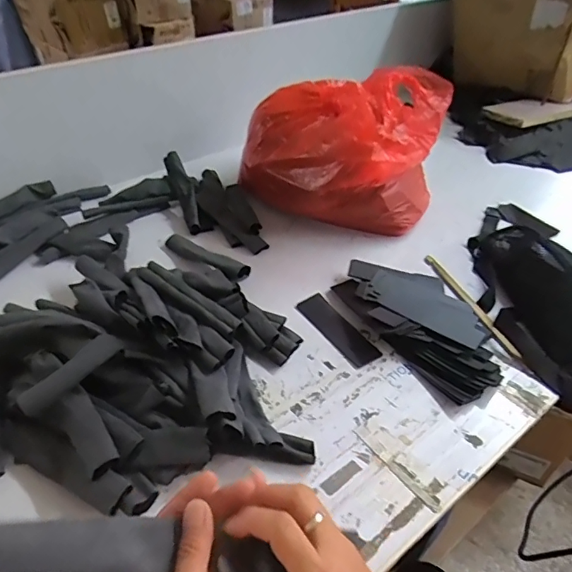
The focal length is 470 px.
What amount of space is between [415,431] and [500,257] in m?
0.379

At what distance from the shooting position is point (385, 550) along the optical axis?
0.479 meters

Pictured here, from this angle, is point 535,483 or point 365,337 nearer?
point 365,337

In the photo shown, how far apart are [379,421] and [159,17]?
85.61 inches

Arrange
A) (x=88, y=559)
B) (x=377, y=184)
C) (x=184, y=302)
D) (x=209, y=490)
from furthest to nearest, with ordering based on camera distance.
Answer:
(x=377, y=184)
(x=184, y=302)
(x=209, y=490)
(x=88, y=559)

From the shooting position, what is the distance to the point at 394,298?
28.08 inches

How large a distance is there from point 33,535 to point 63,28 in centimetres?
229.4

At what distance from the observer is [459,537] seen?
3.945 feet

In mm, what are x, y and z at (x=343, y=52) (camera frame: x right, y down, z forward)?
(173, -708, 1433)

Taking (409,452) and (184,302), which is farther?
(184,302)

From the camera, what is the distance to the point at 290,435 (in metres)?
0.556

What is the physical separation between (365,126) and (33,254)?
0.595 meters

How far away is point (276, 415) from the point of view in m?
0.596

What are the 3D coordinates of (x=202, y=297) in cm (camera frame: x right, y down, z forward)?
(-11.5, 1.5, 65.4)

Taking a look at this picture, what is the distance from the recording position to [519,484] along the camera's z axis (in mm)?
1233

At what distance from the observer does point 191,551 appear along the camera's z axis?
307mm

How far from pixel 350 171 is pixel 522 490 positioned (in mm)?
1002

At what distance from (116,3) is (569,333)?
218.5 cm

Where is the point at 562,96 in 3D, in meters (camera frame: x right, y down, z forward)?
(0.835, -0.572, 1.430)

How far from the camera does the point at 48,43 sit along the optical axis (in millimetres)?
2188

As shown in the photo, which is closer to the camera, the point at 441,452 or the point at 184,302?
the point at 441,452

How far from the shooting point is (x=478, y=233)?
89.4 cm

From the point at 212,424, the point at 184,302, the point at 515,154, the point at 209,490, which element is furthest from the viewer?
the point at 515,154
